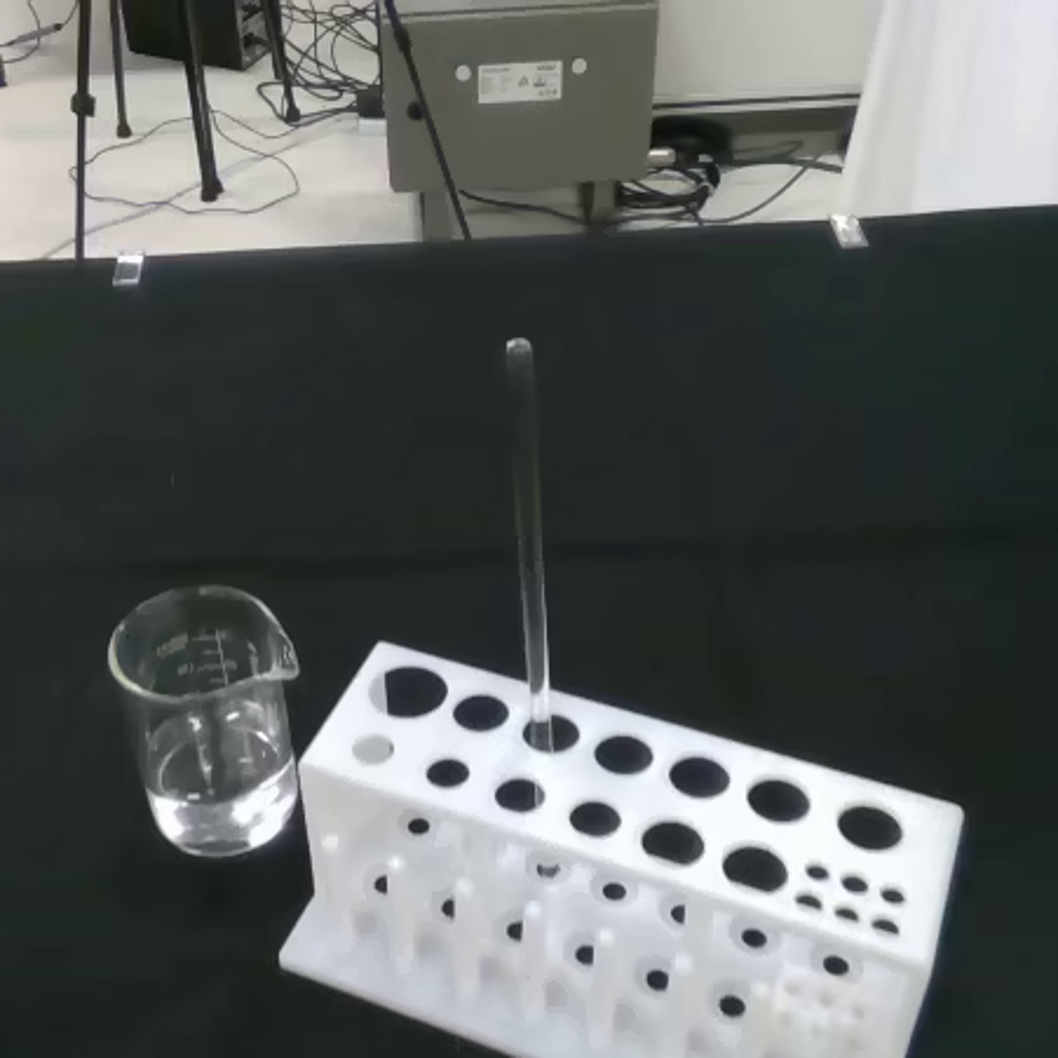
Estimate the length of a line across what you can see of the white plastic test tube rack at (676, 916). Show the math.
Real size ≈ 22.6 cm
Edge pixels: (309, 816), (922, 992)
Size in pixels = √((922 − 309)² + (992 − 816)²) = 638 px
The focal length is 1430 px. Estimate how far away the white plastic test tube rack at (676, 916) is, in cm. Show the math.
Depth = focal length × real size ÷ size in pixels = 1430 × 22.6 ÷ 638 = 50.7 cm
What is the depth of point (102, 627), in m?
0.724
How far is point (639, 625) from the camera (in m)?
0.710
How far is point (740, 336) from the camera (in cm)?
90.4
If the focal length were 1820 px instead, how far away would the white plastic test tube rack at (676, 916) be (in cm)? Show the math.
Depth = focal length × real size ÷ size in pixels = 1820 × 22.6 ÷ 638 = 64.5 cm
